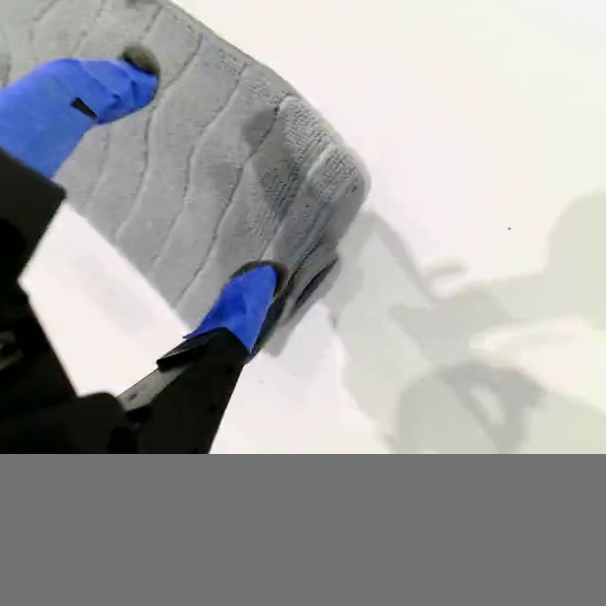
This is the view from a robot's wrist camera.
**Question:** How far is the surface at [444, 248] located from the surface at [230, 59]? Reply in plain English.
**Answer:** The 3D distance between the surface at [444, 248] and the surface at [230, 59] comes to 12 cm.

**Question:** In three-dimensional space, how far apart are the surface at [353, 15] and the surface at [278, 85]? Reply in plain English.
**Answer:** The surface at [353, 15] and the surface at [278, 85] sit about 4 cm from each other.

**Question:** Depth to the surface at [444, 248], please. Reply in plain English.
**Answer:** From where the picture was taken, the surface at [444, 248] is about 17 cm away.

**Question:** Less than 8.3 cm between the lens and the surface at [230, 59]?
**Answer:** nope

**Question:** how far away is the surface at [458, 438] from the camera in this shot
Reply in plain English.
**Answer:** The surface at [458, 438] is at a depth of 19 cm.

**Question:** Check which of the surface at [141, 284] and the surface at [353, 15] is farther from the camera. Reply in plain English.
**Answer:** When the surface at [141, 284] and the surface at [353, 15] are compared by camera distance, the farther is the surface at [141, 284].

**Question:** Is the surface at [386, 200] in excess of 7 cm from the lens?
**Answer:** yep

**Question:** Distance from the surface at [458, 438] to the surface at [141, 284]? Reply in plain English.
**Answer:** Measured in 3D, the distance from the surface at [141, 284] to the surface at [458, 438] is 17 cm.

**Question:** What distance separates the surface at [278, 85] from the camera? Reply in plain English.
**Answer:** The surface at [278, 85] appears at a camera distance of 17 cm.

